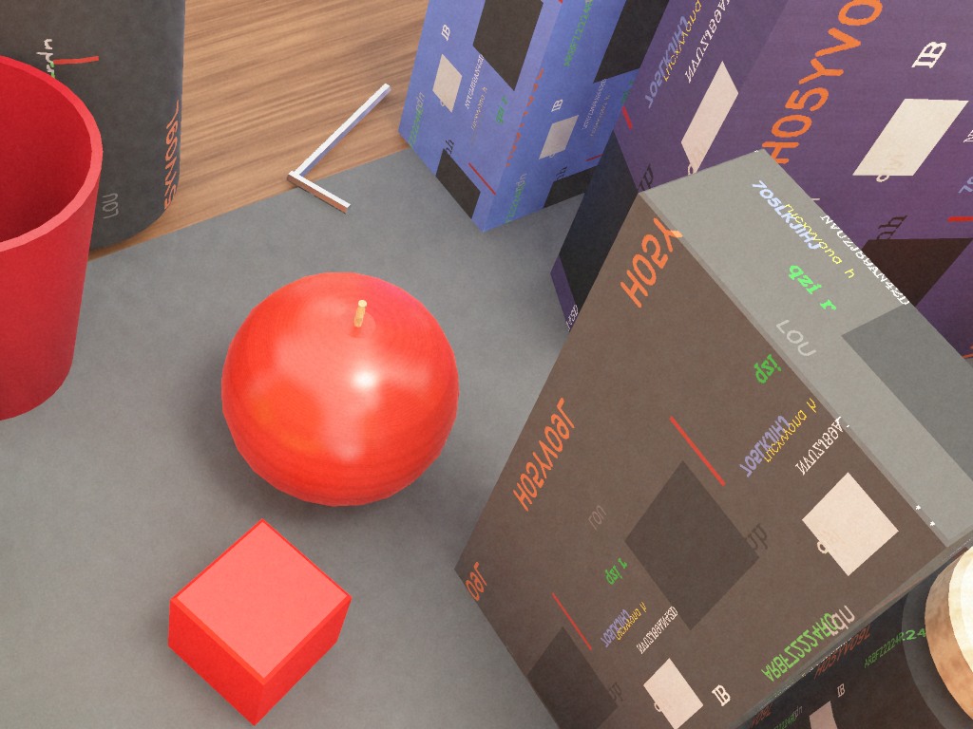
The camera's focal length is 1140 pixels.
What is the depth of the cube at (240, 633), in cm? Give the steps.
Real size: about 4.8 cm
Edges: (201, 676), (309, 560)
Size in the image = sqrt((309 - 201)^2 + (676 - 560)^2) = 158 px
Depth = focal length * real size / size in the image = 1140 * 4.8 / 158 = 34.6 cm
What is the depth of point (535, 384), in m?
0.447
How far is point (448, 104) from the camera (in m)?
0.472
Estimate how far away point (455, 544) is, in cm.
39.8
